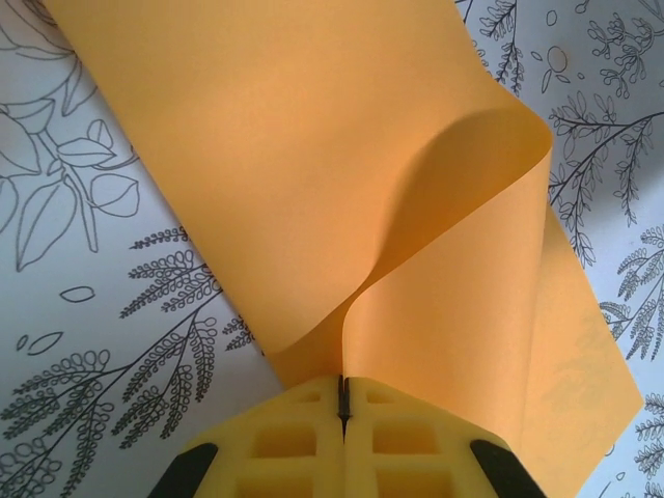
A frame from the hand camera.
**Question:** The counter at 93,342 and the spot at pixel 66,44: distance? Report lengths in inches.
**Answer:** Approximately 2.3 in.

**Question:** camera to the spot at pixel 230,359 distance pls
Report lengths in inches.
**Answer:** 3.4 in from the camera.

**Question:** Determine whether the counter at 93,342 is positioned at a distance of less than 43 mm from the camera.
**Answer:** no

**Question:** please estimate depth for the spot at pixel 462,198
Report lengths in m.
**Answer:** Depth: 0.107 m.

